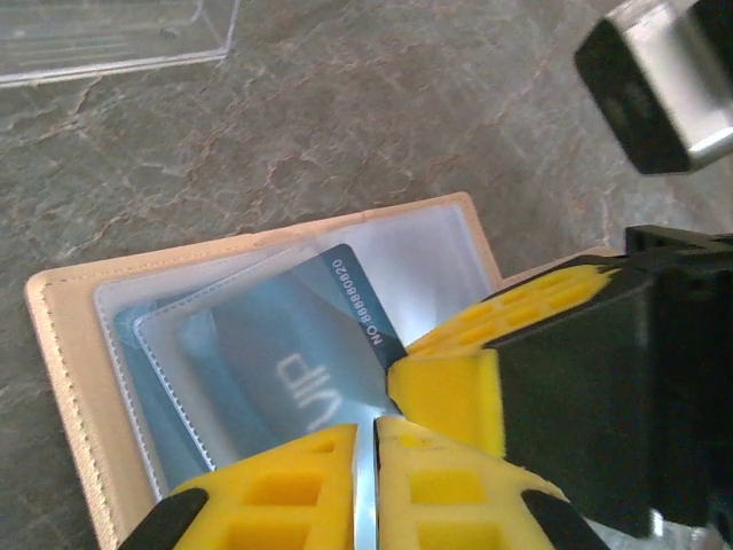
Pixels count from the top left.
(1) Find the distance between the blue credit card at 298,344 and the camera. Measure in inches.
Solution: about 5 in
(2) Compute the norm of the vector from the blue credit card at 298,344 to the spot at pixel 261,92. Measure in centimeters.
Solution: about 10 cm
